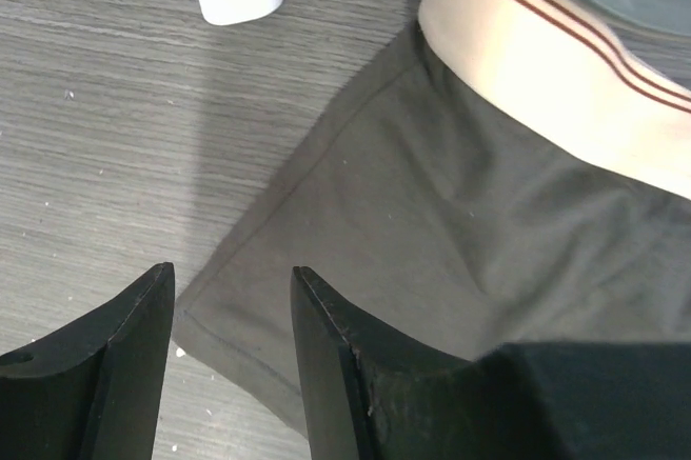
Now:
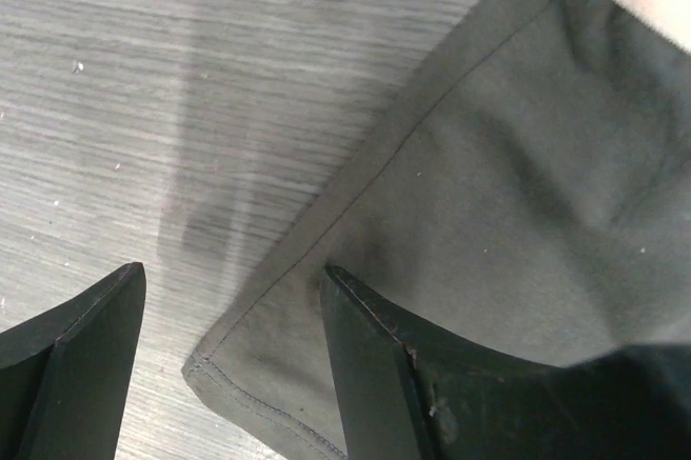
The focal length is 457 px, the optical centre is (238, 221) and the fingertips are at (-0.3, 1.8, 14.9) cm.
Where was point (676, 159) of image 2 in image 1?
[485, 156]
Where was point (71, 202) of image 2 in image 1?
[60, 202]
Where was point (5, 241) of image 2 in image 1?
out of view
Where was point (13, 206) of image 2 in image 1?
[7, 209]
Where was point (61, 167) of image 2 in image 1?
[52, 174]
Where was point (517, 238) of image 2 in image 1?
[409, 207]
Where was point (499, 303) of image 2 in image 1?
[400, 255]
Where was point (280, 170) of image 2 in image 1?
[229, 170]
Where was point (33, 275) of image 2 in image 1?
[23, 267]
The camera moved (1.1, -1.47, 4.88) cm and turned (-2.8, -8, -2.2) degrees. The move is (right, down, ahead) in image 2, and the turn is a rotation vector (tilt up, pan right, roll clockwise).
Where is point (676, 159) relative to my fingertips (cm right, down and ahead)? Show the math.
In image 1: (485, 156)
Lens distortion: small
Corrected for the turn = (485, 156) rotated by (2.8, 8, 2.2) degrees = (580, 138)
Disparity in x = 580 - 676 = -96 px
Pixels from centre = 580 - 238 = 342 px
Depth = (focal length * move right - pixels from centre * move ahead) / disparity = (457 * 1.1 - 342 * 4.88) / (-96) = (502.7 - 1668.96) / (-96) = -1166.26 / (-96) = 12.1 cm
Right of the camera = (x - centre x) * depth / focal length = (676 - 238) * 12.1 / 457 = 11.6 cm
Down from the camera = (y - centre y) * depth / focal length = (159 - 221) * 12.1 / 457 = -1.6 cm
From the fingertips = (right, down, depth) - fingertips = (11.6, -1.6, 12.1) - (-0.3, 1.8, 14.9) = (11.9, -3.4, -2.8) cm
Would closing now pinch that exact spot? no
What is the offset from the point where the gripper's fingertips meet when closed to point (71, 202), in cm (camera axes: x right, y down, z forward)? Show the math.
In image 1: (60, 202)
Lens distortion: small
Corrected for the turn = (60, 202) rotated by (2.8, 8, 2.2) degrees = (131, 175)
Disparity in x = 131 - 71 = 60 px
Pixels from centre = 131 - 238 = -107 px
Depth = (focal length * move right - pixels from centre * move ahead) / disparity = (457 * 1.1 - (-107) * 4.88) / 60 = (502.7 - (-522.16)) / 60 = 1024.86 / 60 = 17.1 cm
Right of the camera = (x - centre x) * depth / focal length = (71 - 238) * 17.1 / 457 = -6.2 cm
Down from the camera = (y - centre y) * depth / focal length = (202 - 221) * 17.1 / 457 = -0.7 cm
From the fingertips = (right, down, depth) - fingertips = (-6.2, -0.7, 17.1) - (-0.3, 1.8, 14.9) = (-5.9, -2.5, 2.2) cm
Would closing now pinch that exact spot? no
